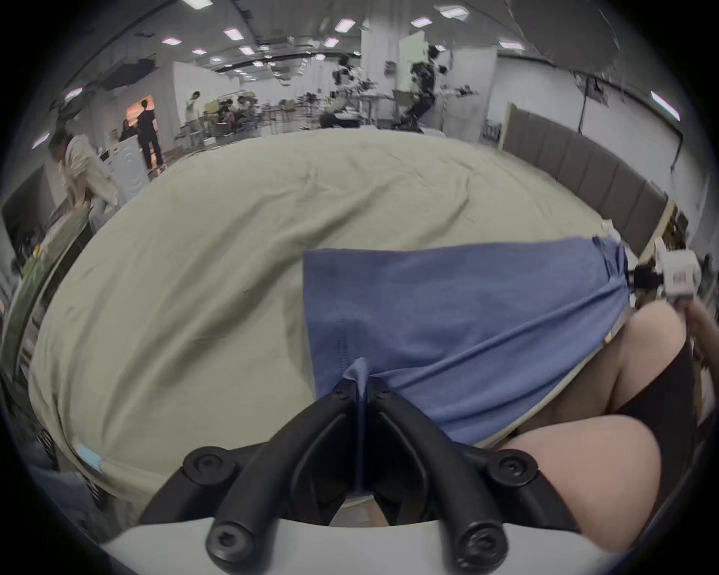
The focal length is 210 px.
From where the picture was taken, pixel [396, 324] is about 161 mm away.
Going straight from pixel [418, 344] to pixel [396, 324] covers 23 mm.
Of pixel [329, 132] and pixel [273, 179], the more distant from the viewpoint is pixel [329, 132].
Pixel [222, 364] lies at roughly 118 mm from the camera.
